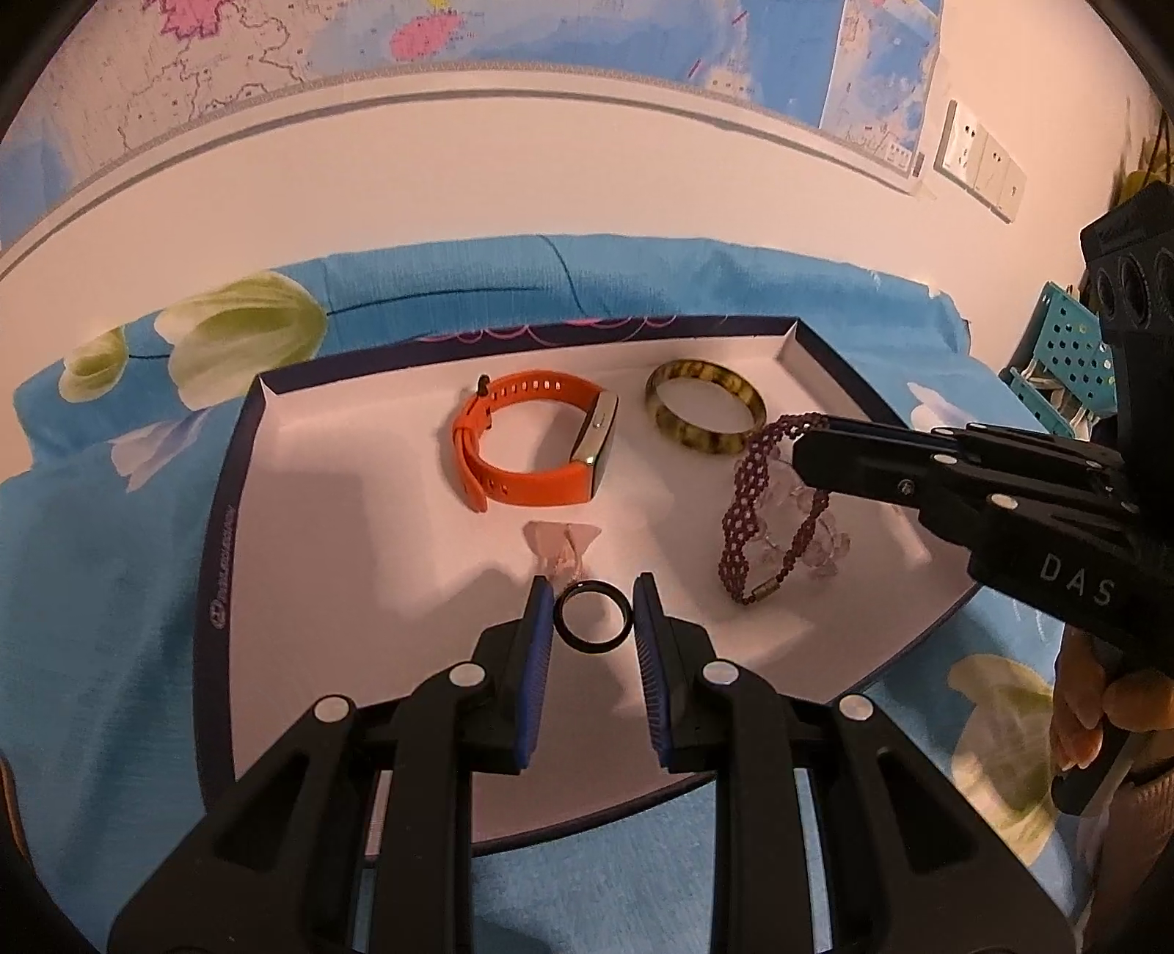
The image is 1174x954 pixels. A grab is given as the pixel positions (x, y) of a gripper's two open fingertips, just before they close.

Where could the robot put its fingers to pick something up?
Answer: [[434, 432], [638, 445]]

